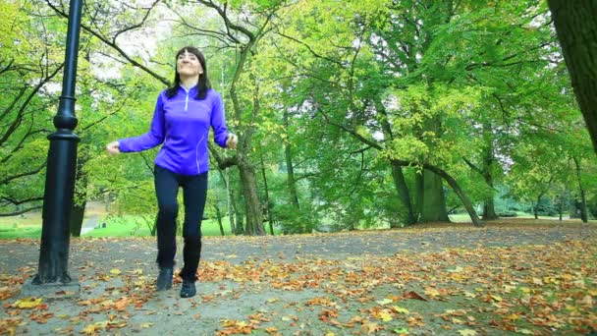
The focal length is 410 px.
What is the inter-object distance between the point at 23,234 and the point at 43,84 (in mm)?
19830

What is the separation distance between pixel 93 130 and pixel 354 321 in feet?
49.4

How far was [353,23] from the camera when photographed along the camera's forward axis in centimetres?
1145

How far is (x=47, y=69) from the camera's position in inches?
421

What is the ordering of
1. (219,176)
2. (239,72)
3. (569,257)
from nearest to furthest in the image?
(569,257), (239,72), (219,176)

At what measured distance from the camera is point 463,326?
2.90 meters

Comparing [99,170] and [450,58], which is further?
[99,170]

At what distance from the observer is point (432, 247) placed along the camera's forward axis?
7.45 m

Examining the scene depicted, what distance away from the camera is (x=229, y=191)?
24.5 meters

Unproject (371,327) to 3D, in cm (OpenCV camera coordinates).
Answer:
(50, 110, 280)

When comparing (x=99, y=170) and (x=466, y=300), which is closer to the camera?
(x=466, y=300)

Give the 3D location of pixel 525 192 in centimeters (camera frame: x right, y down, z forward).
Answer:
(1335, 141, 2384)

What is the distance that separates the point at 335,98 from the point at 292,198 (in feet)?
28.1

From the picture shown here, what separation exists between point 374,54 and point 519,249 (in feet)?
34.6

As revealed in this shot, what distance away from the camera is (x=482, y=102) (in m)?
13.7

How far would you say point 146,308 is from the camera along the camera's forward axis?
309 cm

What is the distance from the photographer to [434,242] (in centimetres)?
826

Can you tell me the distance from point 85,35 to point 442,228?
1180 centimetres

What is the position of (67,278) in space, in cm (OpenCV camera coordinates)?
(-189, 90, 332)

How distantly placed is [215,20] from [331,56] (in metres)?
4.18

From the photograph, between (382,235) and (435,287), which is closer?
(435,287)

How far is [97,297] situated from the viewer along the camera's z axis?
3426 mm

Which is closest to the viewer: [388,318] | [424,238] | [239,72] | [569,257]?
[388,318]
